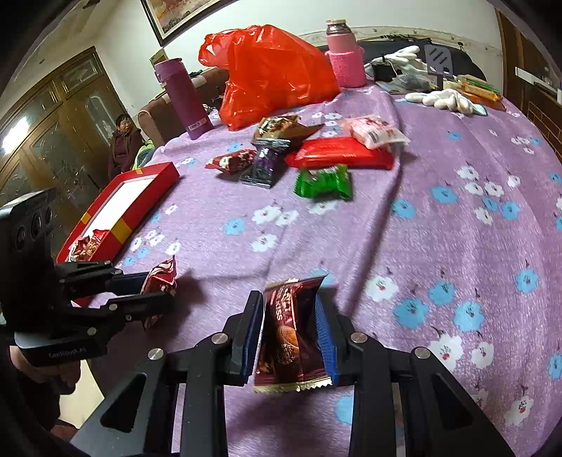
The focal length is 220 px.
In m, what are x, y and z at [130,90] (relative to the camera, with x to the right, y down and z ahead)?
(-2.243, -2.185, 1.898)

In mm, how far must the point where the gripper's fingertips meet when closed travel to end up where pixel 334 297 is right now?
29

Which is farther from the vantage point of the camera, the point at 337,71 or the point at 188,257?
the point at 337,71

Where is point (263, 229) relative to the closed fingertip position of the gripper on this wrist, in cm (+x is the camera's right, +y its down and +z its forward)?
(-2.1, -4.8, 5.8)

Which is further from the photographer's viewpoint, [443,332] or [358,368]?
[443,332]

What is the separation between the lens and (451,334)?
90 millimetres

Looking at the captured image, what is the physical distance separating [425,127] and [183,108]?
480 millimetres

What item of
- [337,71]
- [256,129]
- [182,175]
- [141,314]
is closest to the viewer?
[141,314]

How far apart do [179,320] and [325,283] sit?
0.117 metres

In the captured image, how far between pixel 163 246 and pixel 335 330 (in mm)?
209

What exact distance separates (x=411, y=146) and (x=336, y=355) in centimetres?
24.3

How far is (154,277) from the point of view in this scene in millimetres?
143

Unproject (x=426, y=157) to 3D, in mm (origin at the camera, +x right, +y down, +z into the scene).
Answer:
(154, -93, 188)

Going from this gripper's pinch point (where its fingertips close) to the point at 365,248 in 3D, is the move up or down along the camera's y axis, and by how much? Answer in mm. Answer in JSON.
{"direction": "up", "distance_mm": 32}

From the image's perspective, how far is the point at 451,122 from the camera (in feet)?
0.709

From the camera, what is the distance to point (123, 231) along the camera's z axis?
0.782 ft

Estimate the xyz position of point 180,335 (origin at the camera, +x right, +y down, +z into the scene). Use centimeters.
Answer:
(-8.2, 7.2, 14.1)

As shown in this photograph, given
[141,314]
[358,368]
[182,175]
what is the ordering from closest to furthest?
1. [358,368]
2. [141,314]
3. [182,175]

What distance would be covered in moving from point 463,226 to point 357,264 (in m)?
0.097

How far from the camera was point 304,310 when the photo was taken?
0.377ft

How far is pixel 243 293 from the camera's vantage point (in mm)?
153

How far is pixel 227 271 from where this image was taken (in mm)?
169

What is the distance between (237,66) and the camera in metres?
0.298

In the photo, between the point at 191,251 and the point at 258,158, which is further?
the point at 258,158

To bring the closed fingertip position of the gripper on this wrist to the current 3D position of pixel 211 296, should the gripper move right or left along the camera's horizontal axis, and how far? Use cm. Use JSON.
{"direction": "left", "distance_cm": 6.0}

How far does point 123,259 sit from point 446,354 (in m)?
0.340

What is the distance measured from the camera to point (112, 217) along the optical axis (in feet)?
1.024
